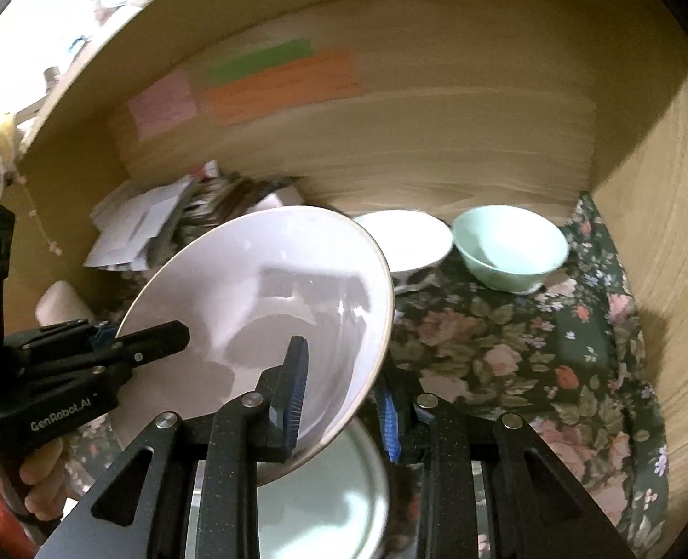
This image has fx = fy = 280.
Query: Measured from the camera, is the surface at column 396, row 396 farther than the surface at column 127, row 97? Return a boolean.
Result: False
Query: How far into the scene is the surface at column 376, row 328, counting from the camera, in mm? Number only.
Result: 96
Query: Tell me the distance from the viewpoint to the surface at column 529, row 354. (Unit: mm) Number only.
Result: 220
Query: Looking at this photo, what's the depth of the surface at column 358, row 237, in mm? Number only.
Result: 122
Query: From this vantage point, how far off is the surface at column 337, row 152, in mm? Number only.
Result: 346
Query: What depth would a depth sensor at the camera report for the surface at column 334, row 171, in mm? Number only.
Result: 367
